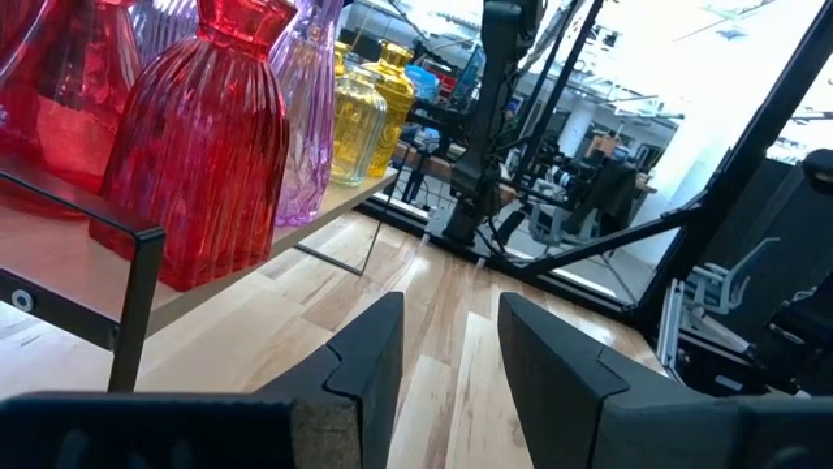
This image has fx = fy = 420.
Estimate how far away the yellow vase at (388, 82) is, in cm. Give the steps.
Physical size ≈ 10.4 cm
Opposite edges: (387, 42), (392, 152)
Size in the image = sqrt((392 - 387)^2 + (152 - 42)^2) = 110 px
Distance from the camera = focal length * physical size / size in the image = 420 * 10.4 / 110 = 39.7 cm
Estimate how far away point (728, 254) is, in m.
3.571
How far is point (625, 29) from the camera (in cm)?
438.5
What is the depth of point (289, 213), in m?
0.243
